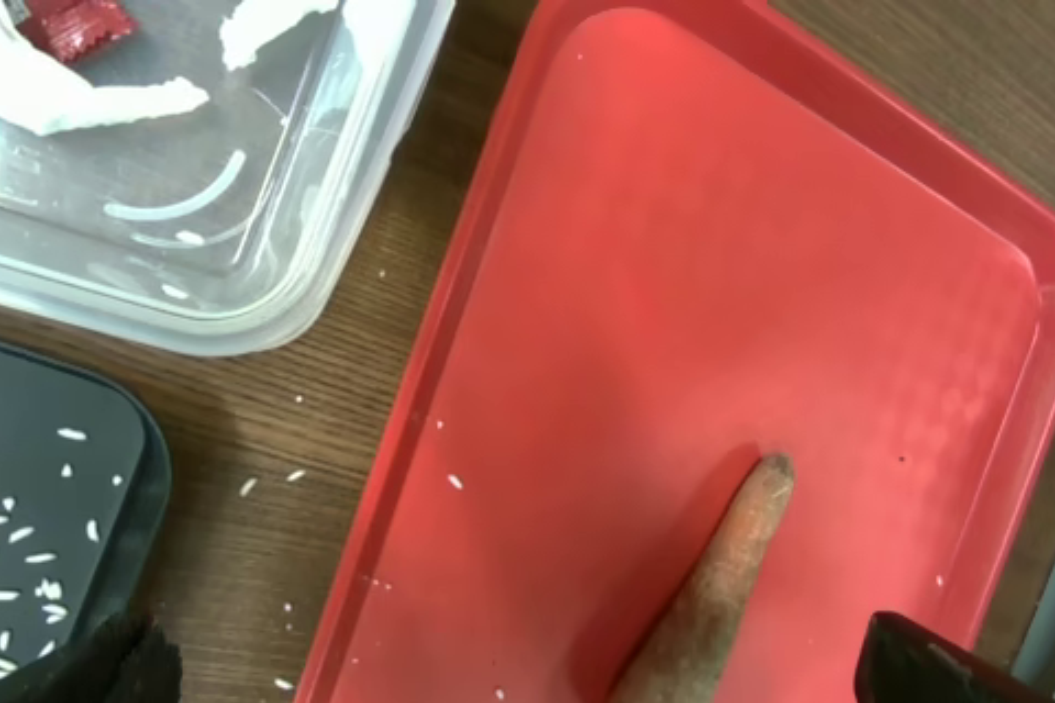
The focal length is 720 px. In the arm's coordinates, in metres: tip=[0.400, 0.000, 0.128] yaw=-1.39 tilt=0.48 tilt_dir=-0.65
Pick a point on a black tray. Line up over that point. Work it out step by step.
Black tray: at (121, 475)
Where the gripper would land: (351, 445)
Offset right in the image ≈ -0.065 m
Offset up in the image ≈ -0.004 m
Image right, in the arm's axes = (cos(yaw), sin(yaw)) = (cos(-1.39), sin(-1.39)) = (0.180, -0.984)
Image up, in the arm's axes = (-sin(yaw), cos(yaw)) = (0.984, 0.180)
Move = offset right × image right + offset up × image up = -0.065 × (0.180, -0.984) + (-0.004) × (0.984, 0.180) = (-0.016, 0.063) m
New position = tip + move = (0.400, 0.000) + (-0.016, 0.063) = (0.384, 0.063) m
Length of the move = √((-0.016)² + 0.063²) = 0.065 m
Lined up before the move (within 0.02 m)? 0.065 ≥ 0.02, so no
